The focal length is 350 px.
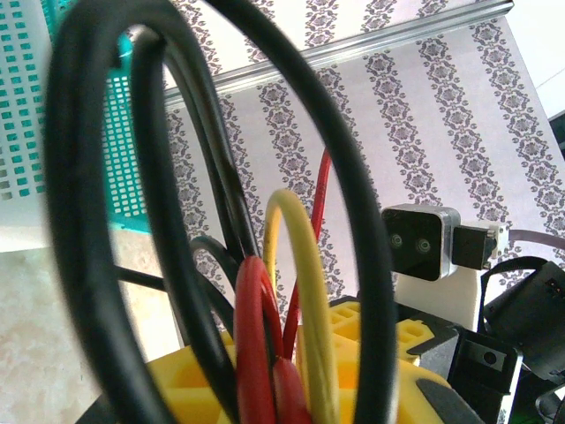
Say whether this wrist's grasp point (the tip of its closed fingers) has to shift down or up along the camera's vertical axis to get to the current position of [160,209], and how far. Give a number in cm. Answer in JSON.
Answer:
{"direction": "up", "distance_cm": 3.5}

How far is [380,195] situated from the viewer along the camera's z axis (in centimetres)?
80.4

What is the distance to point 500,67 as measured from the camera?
811mm

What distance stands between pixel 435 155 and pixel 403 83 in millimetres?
190

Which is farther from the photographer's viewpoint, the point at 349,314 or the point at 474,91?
the point at 474,91

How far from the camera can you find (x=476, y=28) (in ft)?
2.712

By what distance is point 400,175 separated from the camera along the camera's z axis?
806 millimetres

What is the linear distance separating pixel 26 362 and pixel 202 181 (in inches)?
21.56

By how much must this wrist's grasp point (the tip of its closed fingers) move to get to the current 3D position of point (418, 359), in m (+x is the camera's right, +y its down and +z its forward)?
(0.060, 0.027, 0.053)

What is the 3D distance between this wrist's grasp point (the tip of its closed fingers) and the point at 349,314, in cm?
10.6

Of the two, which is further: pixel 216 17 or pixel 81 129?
pixel 216 17

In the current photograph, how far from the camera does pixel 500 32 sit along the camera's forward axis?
2.690ft

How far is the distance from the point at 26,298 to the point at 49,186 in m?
0.400

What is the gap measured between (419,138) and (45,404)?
82.2 cm

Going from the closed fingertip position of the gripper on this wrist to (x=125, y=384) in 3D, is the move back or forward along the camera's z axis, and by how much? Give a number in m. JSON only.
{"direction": "back", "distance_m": 0.050}

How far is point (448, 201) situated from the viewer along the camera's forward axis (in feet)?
2.596

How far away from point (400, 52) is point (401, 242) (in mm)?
778

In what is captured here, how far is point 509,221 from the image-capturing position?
2.546 feet

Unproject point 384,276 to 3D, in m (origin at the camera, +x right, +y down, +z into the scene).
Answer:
(0.018, 0.010, 0.058)

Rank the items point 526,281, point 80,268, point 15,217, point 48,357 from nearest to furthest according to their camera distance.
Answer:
point 80,268, point 526,281, point 15,217, point 48,357

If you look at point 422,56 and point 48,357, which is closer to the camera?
point 48,357

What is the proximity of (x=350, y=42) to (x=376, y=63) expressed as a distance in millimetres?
81

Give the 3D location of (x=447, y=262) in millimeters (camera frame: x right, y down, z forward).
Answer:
(96, 27, 194)

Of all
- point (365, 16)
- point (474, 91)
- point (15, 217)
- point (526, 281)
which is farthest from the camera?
point (474, 91)

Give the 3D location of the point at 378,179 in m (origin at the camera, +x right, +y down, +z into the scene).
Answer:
(0.237, -0.082, 0.808)

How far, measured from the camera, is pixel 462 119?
0.807 m

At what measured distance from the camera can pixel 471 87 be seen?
2.667ft
